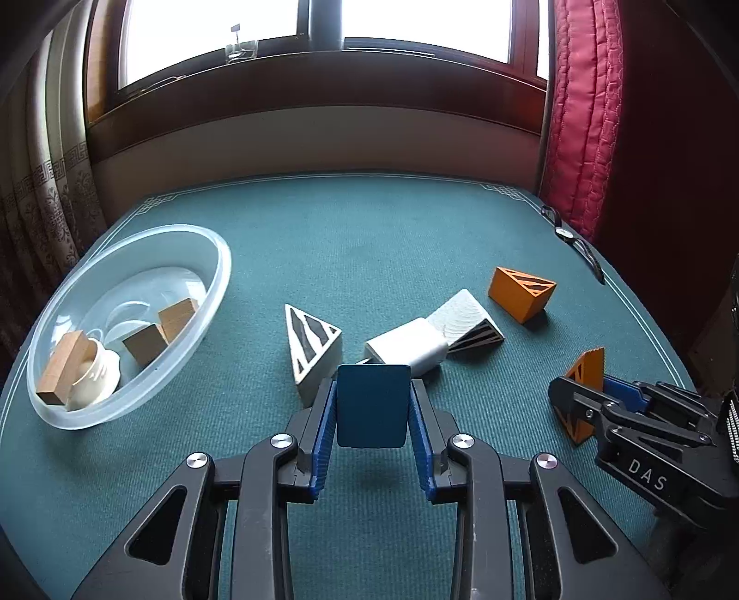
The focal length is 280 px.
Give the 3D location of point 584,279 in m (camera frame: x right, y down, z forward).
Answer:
(0.247, -0.037, 0.257)

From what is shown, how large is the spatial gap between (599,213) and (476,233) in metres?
0.225

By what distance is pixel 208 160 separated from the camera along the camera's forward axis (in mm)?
431

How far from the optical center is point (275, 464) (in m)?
0.065

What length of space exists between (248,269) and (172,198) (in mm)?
325

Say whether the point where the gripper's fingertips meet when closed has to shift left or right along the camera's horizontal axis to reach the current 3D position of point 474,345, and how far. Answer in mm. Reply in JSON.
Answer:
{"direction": "right", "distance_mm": 71}

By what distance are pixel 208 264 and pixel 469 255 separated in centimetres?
24.6

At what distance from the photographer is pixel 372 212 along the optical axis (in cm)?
32.3

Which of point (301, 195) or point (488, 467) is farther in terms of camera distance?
point (301, 195)

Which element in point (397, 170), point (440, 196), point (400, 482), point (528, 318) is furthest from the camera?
point (397, 170)

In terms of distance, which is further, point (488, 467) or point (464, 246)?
point (464, 246)

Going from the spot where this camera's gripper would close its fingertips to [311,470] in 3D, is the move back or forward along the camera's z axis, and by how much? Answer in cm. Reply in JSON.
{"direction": "back", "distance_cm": 6.2}

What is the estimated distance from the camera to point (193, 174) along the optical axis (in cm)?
44.3

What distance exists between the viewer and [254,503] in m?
0.050

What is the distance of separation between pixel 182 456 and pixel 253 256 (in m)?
0.188

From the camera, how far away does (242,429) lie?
134 mm

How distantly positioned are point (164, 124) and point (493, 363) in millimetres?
661

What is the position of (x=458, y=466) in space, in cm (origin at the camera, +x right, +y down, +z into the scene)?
(2.6, 4.5, 7.1)

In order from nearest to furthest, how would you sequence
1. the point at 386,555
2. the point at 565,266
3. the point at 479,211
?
the point at 386,555
the point at 565,266
the point at 479,211

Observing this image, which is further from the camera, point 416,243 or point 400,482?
point 416,243

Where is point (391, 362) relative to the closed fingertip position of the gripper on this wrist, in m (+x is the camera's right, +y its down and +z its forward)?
(0.012, -0.009, 0.015)

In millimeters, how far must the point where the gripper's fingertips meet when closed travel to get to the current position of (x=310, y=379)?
30

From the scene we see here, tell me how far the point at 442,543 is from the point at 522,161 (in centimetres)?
63.4

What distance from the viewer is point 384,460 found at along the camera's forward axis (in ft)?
0.424

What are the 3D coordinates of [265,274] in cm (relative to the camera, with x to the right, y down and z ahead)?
(-9.0, -3.3, 23.1)

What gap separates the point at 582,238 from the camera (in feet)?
1.094

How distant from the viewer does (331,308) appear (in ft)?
0.674
